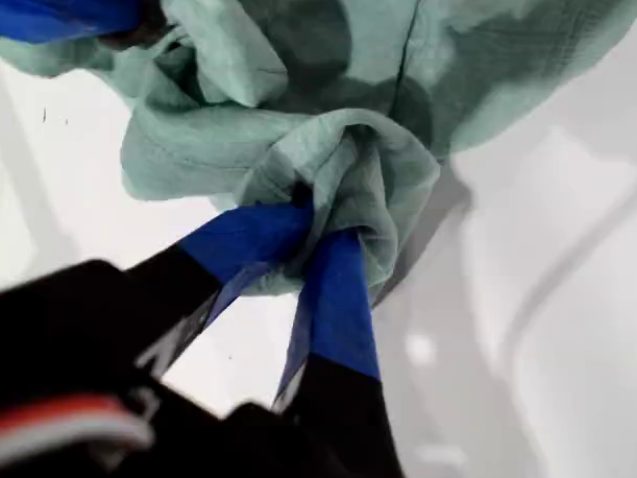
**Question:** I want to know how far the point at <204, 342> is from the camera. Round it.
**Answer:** Maybe 12 in.

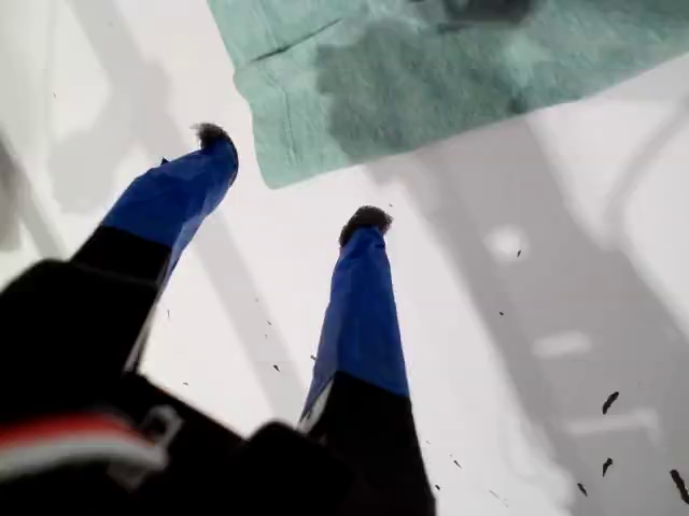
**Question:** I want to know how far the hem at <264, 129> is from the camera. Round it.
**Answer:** Maybe 9 in.

